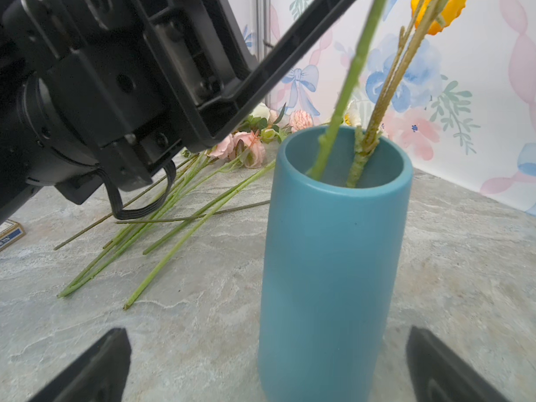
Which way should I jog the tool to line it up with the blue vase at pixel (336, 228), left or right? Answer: right
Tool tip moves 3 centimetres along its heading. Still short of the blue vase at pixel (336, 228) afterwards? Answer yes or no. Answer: yes
